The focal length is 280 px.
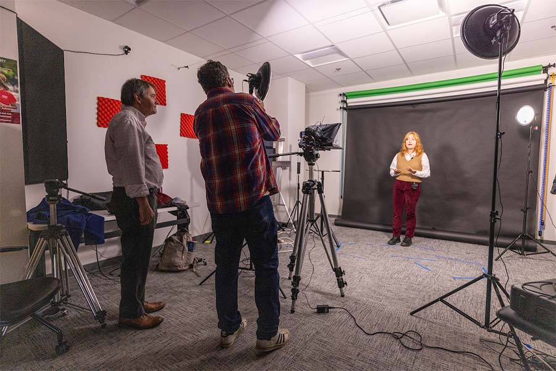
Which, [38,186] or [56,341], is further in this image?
[38,186]

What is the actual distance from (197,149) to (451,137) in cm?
381

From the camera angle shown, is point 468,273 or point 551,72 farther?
point 551,72

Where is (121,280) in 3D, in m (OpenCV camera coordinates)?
(-0.94, 0.57, 1.67)

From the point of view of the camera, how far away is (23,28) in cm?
202

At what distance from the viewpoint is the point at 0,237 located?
1756 mm

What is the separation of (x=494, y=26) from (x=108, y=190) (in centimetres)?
352

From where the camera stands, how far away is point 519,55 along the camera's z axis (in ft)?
12.3

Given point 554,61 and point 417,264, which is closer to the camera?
point 417,264

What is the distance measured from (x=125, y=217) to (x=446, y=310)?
90.0 inches

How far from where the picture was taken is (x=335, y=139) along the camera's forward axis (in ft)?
10.5

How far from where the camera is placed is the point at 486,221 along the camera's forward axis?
13.2 feet

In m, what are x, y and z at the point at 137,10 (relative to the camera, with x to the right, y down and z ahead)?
(-1.35, -1.68, 2.69)

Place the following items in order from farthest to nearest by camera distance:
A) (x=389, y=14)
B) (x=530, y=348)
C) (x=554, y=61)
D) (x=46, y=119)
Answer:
(x=554, y=61) → (x=389, y=14) → (x=46, y=119) → (x=530, y=348)

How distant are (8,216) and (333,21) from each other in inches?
124

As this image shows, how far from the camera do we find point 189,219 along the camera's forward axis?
3193 mm

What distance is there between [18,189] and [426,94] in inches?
201

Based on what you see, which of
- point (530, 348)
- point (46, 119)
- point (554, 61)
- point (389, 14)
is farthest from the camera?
point (554, 61)

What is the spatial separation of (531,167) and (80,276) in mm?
5086

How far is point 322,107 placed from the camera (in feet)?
18.1

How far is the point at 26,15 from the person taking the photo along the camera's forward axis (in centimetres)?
235

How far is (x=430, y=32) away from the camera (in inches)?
121

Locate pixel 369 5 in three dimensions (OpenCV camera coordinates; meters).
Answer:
(0.84, -1.65, 2.56)
